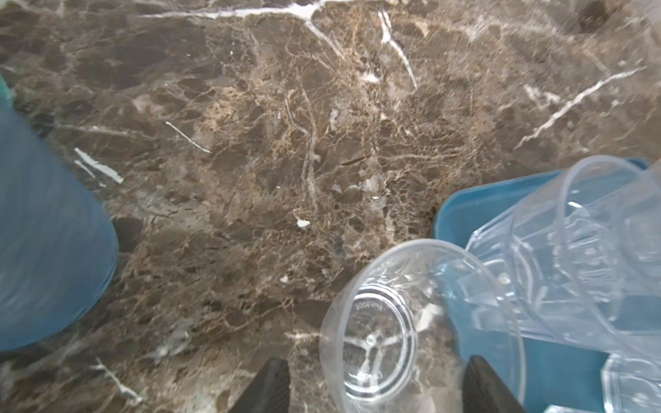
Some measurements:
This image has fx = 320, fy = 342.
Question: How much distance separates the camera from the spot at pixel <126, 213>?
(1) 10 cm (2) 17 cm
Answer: (2) 17 cm

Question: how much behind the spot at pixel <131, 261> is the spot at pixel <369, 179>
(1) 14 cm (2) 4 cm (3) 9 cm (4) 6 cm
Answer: (2) 4 cm

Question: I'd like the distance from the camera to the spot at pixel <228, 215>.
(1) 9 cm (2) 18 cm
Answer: (2) 18 cm

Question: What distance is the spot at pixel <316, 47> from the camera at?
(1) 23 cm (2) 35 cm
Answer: (1) 23 cm

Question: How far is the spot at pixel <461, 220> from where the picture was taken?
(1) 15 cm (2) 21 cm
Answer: (2) 21 cm

